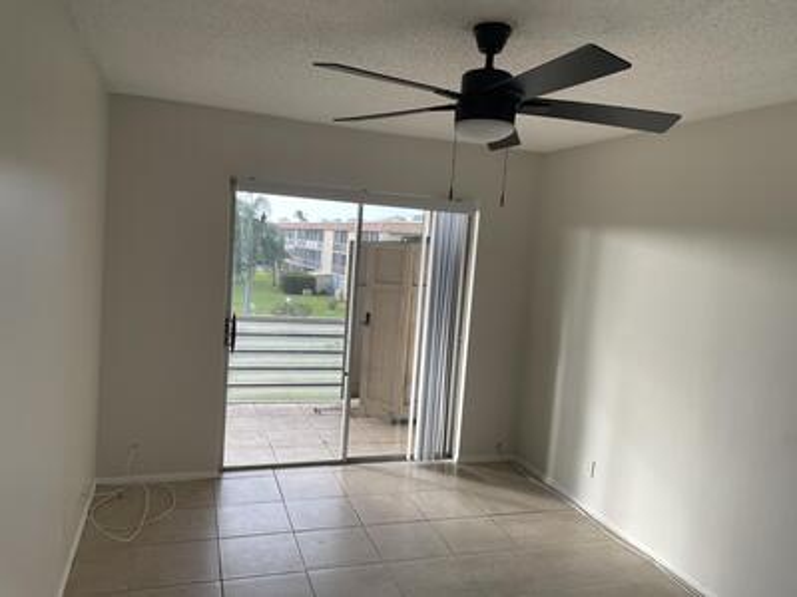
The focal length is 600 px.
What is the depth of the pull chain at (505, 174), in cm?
219.5
